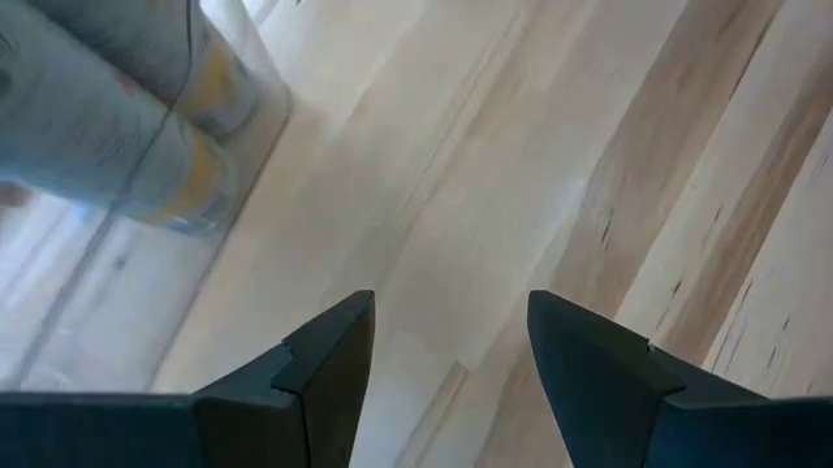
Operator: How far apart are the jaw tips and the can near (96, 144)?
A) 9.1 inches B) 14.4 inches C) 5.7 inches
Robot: C) 5.7 inches
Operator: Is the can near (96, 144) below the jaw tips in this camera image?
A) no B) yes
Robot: A) no
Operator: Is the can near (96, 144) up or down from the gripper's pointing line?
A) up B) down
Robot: A) up
